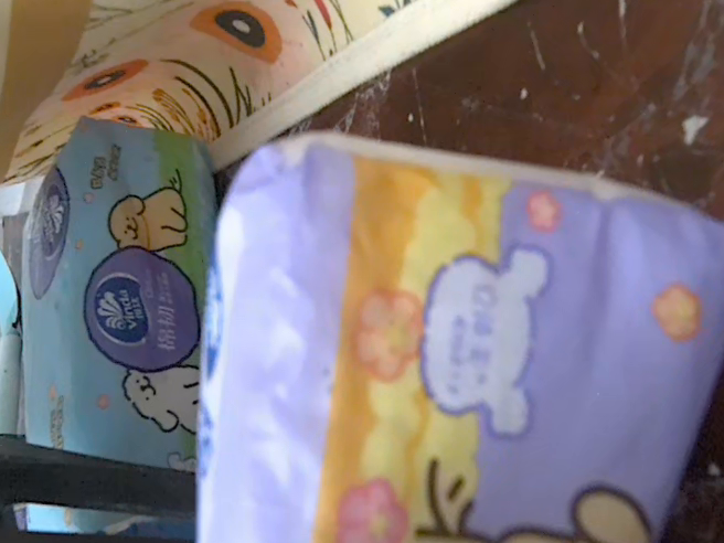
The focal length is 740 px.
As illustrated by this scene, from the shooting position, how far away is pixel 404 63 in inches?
7.76

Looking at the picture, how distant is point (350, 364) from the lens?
0.066 meters

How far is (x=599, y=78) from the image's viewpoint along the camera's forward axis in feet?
0.465

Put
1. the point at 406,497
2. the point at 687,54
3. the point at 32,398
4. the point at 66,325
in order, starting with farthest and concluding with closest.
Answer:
the point at 32,398 → the point at 66,325 → the point at 687,54 → the point at 406,497

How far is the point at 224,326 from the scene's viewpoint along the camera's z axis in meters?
0.071

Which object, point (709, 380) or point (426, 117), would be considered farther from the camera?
point (426, 117)

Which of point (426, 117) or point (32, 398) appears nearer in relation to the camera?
point (426, 117)

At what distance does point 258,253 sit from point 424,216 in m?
0.016

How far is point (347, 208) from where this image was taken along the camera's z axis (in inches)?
2.63

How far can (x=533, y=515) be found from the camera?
6.8 centimetres

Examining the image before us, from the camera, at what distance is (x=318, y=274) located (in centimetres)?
6.7

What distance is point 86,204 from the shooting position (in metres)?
0.258

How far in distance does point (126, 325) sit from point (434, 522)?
0.200 metres

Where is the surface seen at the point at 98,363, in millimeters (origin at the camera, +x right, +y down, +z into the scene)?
(-84, 28, 243)

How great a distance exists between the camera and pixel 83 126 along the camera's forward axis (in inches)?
10.49

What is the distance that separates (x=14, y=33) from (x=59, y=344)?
0.101 m

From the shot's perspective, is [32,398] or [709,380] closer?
[709,380]

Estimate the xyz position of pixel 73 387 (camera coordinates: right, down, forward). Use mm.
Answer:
(-92, 35, 243)

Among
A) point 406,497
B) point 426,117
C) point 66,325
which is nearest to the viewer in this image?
point 406,497

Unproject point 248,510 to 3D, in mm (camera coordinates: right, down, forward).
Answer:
(-10, 20, 68)

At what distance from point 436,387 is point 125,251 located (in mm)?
209

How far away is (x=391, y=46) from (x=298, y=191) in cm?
13.8
